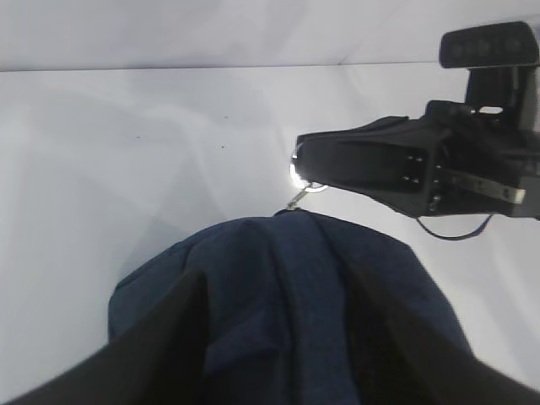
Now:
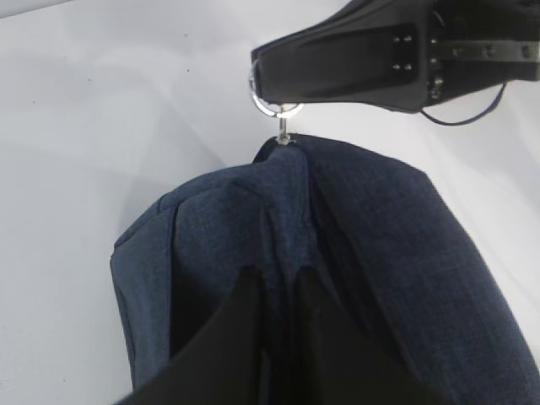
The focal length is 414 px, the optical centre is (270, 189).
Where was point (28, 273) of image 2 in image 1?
[33, 286]
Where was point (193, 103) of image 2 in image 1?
[218, 166]
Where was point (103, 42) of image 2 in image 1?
[155, 98]
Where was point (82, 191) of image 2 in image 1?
[103, 222]
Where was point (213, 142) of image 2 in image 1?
[228, 204]
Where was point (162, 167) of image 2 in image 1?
[178, 216]
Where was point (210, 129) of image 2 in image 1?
[228, 192]
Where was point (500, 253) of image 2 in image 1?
hidden
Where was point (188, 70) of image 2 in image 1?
[220, 138]
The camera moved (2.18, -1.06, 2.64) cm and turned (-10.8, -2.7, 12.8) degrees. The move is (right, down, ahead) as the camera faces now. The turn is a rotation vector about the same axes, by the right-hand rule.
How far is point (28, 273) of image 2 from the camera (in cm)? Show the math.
Same point in image 1: (33, 286)
Lens distortion: small
With the camera's turn undone = (33, 286) rotated by (10.8, 2.7, -12.8) degrees = (83, 250)
Disparity in x = 83 - 28 = 55 px
Pixels from centre = 83 - 270 = -187 px
Depth = (focal length * move right - pixels from centre * move ahead) / disparity = (414 * 2.18 - (-187) * 2.64) / 55 = (902.52 - (-493.68)) / 55 = 1396.2 / 55 = 25.4 cm
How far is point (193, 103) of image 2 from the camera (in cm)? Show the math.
Same point in image 1: (218, 166)
Lens distortion: small
With the camera's turn undone = (218, 166) rotated by (10.8, 2.7, -12.8) degrees = (224, 97)
Disparity in x = 224 - 193 = 31 px
Pixels from centre = 224 - 270 = -46 px
Depth = (focal length * move right - pixels from centre * move ahead) / disparity = (414 * 2.18 - (-46) * 2.64) / 31 = (902.52 - (-121.44)) / 31 = 1023.96 / 31 = 33.0 cm
